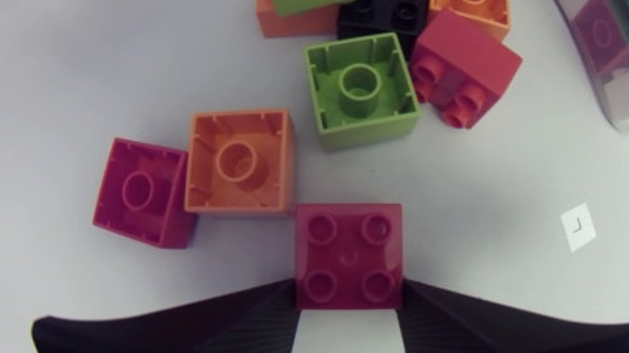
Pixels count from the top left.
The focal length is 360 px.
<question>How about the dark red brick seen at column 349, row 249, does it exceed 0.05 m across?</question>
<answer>no</answer>
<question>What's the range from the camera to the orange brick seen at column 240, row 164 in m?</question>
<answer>roughly 0.111 m</answer>
